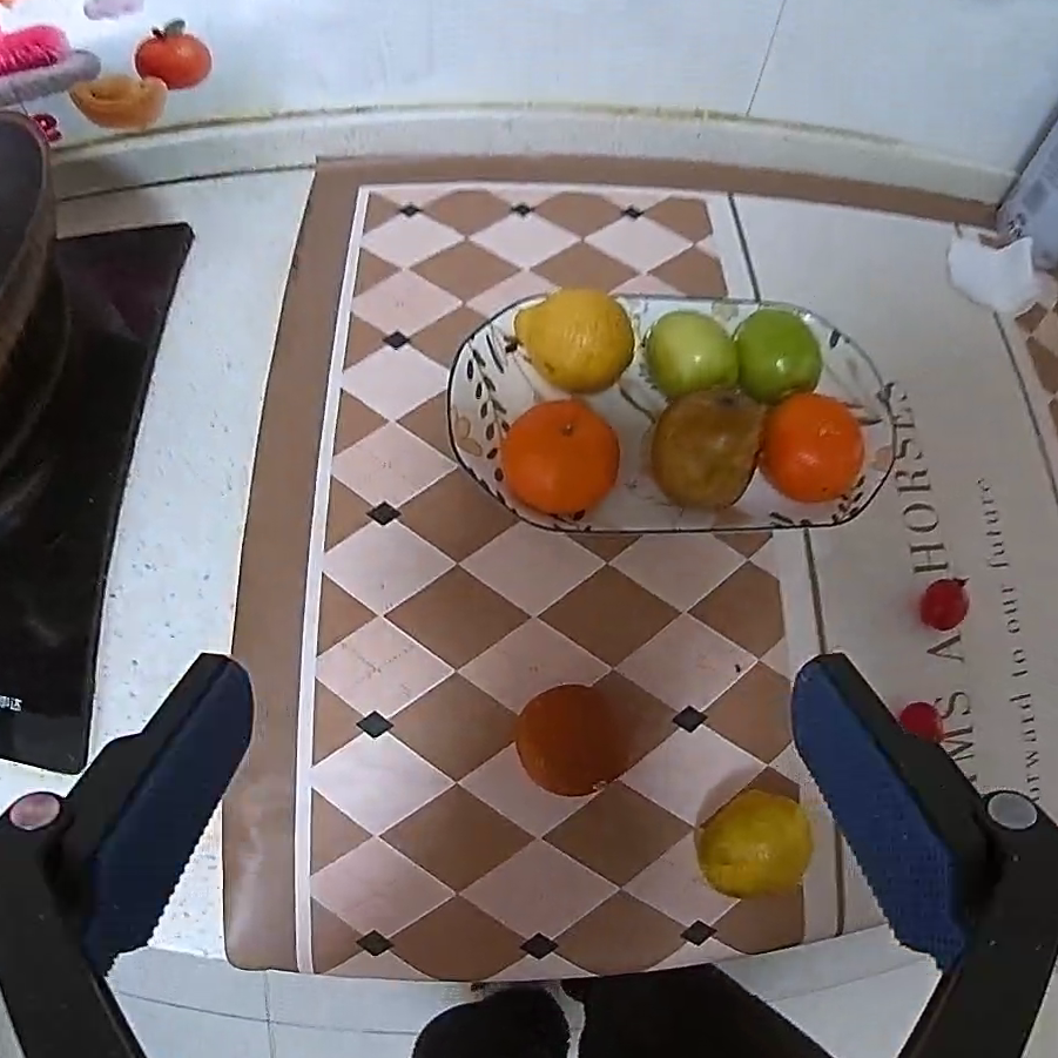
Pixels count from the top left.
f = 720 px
is the lemon at pixel (x=581, y=339) over 1 inch wide
A: No
B: Yes

B

